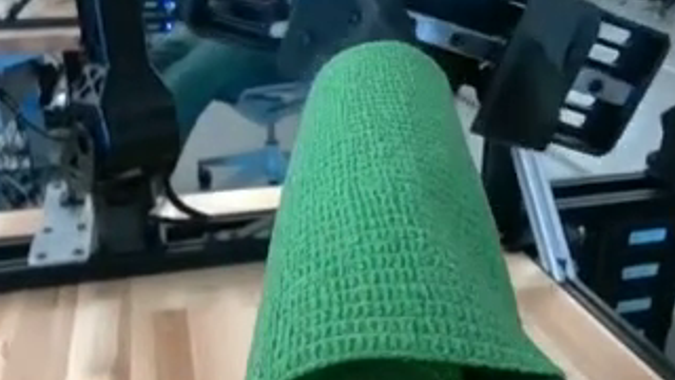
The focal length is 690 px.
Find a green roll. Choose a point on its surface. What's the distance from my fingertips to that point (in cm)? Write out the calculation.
Where the fingertips would meet: pixel (415, 340), depth ≈ 11.0 cm
Green roll: pixel (387, 311), depth ≈ 8.6 cm
Ahead = object depth - fingertip depth = 8.6 - 11.0 = -2.4 cm
Right of the fingertips ≈ -0.6 cm
Down from the fingertips ≈ -0.8 cm
Total distance = √(ahead² + right² + down²) = √((-2.4)² + (-0.6)² + (-0.8)²) = 2.6 cm
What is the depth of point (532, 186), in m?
0.634
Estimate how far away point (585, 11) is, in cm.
24.6
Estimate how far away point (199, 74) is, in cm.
215.0
